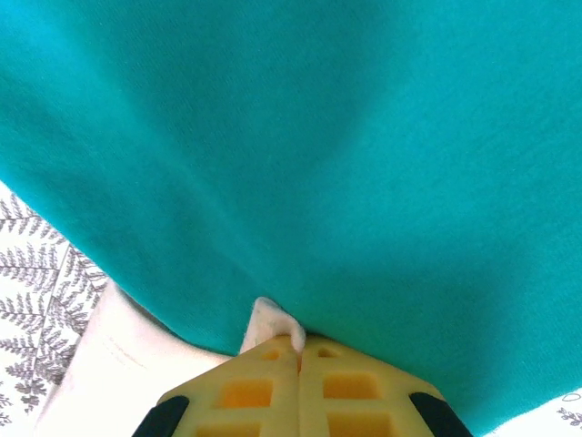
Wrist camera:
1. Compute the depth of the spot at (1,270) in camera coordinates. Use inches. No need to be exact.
~6 inches
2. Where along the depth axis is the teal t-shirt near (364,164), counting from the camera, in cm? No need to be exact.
~7 centimetres
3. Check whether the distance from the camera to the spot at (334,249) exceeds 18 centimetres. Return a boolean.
False
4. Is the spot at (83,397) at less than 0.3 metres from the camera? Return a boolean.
True
